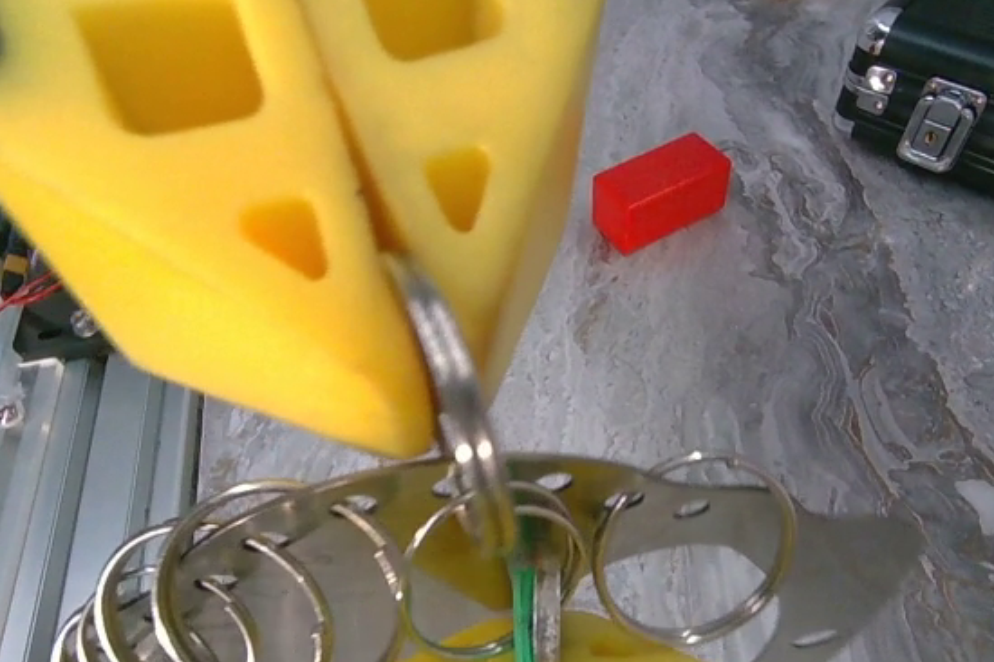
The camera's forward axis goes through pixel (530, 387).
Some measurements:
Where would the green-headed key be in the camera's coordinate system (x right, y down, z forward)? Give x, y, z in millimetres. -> -1, 27, 73
